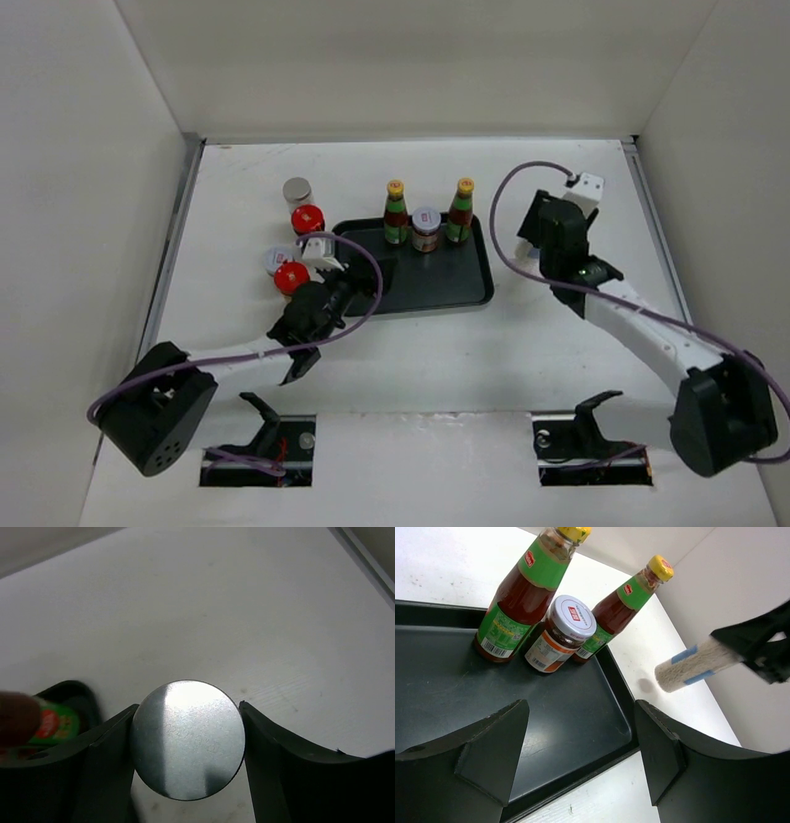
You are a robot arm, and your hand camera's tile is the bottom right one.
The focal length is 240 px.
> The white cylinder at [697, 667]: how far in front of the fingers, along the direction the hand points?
175 mm
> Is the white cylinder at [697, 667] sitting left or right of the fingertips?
Right
